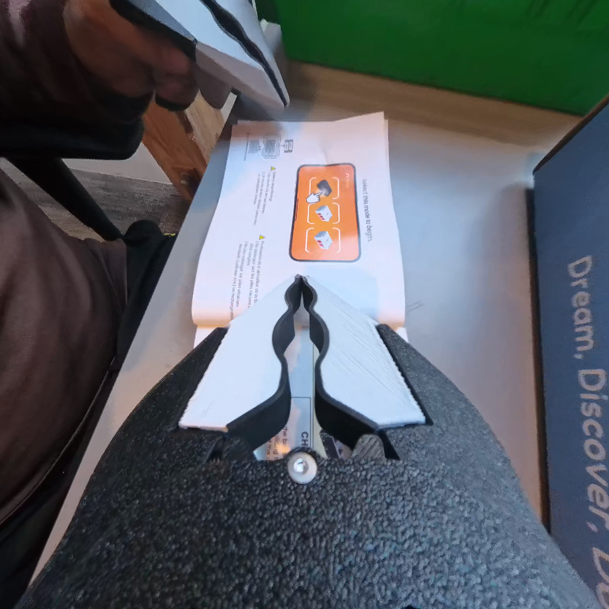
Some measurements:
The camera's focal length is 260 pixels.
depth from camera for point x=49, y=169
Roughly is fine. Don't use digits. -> thirty-five centimetres
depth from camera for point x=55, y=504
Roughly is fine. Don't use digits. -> twenty-one centimetres
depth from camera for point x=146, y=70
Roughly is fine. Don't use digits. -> twenty-one centimetres
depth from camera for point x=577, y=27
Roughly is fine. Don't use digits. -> sixteen centimetres
